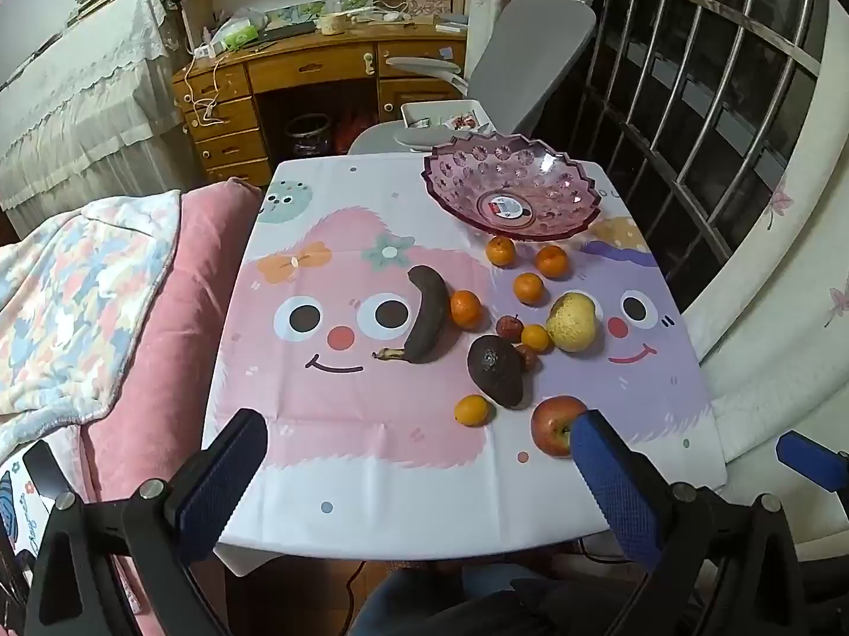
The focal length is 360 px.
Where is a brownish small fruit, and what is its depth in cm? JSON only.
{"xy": [509, 327], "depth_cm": 41.7}
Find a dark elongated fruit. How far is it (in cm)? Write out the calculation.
Position in the image: (434, 295)
Edge pixels: (400, 359), (438, 273)
Apparent span = sqrt((438 - 400)**2 + (359 - 273)**2) = 94 px
Actual span ~ 11.3 cm
Depth = focal length * actual span / apparent span = 360 * 11.3 / 94 = 43.3 cm
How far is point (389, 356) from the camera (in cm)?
41.8
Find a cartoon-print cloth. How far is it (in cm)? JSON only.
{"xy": [372, 470], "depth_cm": 35.0}
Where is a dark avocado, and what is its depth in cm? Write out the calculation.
Position in the image: (496, 367)
Edge pixels: (495, 335), (495, 401)
Apparent span = 401 - 335 = 66 px
Actual span ~ 7.0 cm
Depth = focal length * actual span / apparent span = 360 * 7.0 / 66 = 38.2 cm
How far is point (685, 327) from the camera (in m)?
0.438
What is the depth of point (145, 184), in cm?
124.1
